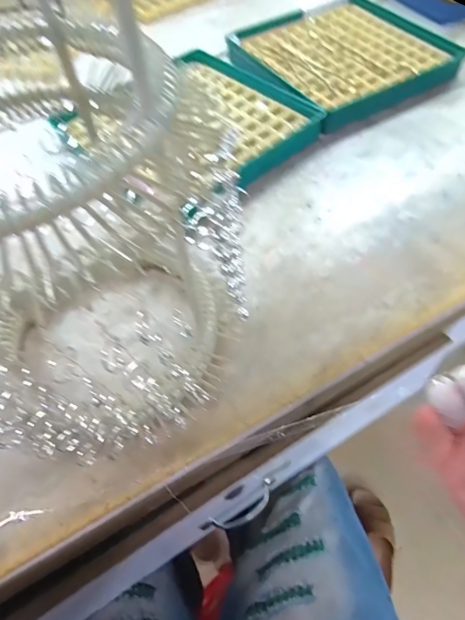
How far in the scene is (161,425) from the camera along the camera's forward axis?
13.24 inches

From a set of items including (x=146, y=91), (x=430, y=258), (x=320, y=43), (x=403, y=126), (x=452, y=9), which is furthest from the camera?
(x=452, y=9)

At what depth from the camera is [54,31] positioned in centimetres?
28.6

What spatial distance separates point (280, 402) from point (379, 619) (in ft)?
0.855

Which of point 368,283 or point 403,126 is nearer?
point 368,283

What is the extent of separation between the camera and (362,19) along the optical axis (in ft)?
2.363

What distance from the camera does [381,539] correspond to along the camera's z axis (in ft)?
2.810

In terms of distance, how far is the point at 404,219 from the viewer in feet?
1.561

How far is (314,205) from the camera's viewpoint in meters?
0.501

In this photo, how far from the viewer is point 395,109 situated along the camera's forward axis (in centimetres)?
60.5

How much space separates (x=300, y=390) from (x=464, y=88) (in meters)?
0.556

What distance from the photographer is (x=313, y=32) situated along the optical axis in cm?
70.4

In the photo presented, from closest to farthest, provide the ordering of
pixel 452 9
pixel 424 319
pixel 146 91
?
pixel 146 91
pixel 424 319
pixel 452 9

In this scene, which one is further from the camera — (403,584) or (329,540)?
(403,584)

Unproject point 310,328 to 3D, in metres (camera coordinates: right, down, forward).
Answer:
(0.076, 0.018, 0.395)

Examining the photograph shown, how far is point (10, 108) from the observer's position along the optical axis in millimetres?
320

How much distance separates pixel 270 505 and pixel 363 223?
13.97 inches

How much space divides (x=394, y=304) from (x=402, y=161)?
0.236m

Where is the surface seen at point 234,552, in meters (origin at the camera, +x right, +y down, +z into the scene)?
(0.003, 0.279, 0.449)

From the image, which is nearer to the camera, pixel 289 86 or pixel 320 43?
pixel 289 86

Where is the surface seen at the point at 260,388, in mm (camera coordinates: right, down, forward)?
(25, 71, 362)

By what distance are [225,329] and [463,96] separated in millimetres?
523

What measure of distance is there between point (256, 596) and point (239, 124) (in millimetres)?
581
